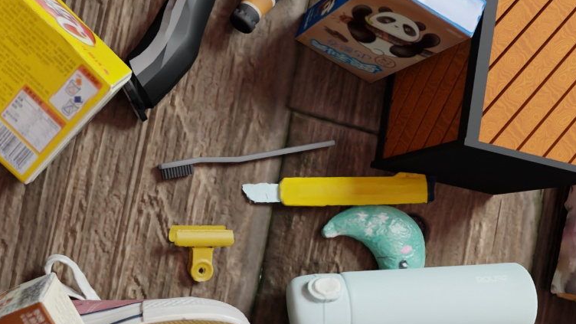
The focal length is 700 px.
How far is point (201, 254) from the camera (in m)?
0.581
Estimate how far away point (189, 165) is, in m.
0.617
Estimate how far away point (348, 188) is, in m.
0.626
